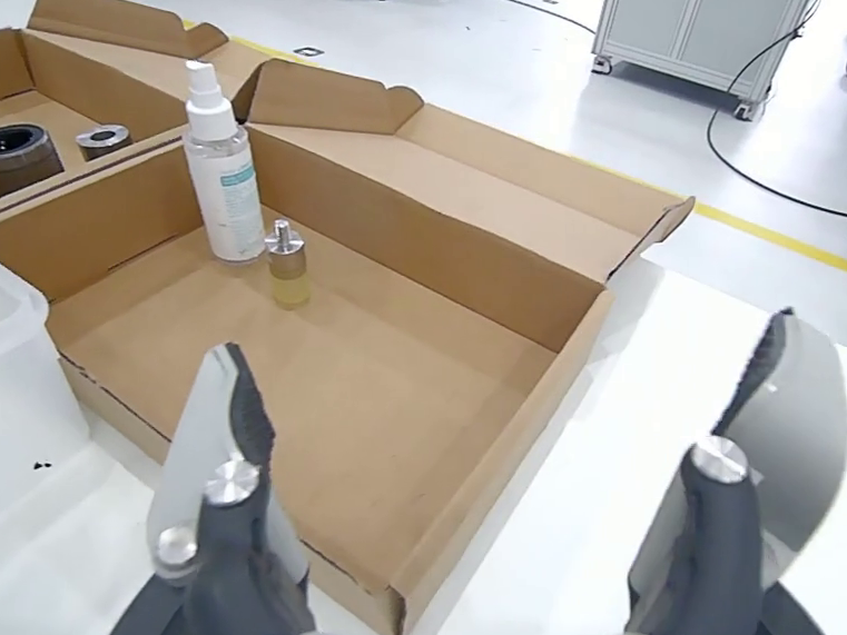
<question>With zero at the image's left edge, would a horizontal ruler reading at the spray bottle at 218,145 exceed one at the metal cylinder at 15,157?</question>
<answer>Yes.</answer>
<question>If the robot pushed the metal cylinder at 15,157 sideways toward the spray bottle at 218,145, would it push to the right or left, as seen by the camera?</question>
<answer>Right.</answer>
